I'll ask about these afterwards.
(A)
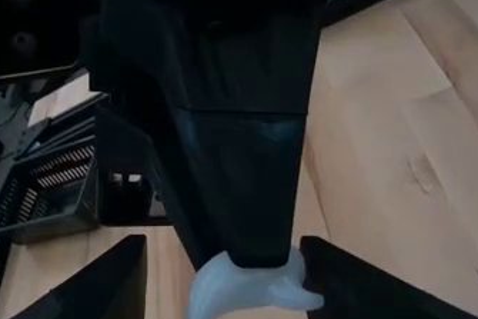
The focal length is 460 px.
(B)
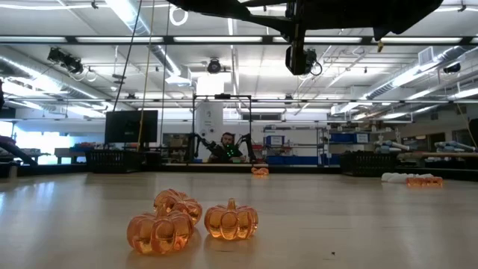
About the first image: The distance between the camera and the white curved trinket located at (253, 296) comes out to 0.092 m.
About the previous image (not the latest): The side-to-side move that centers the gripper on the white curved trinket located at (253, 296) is 0.002 m right.
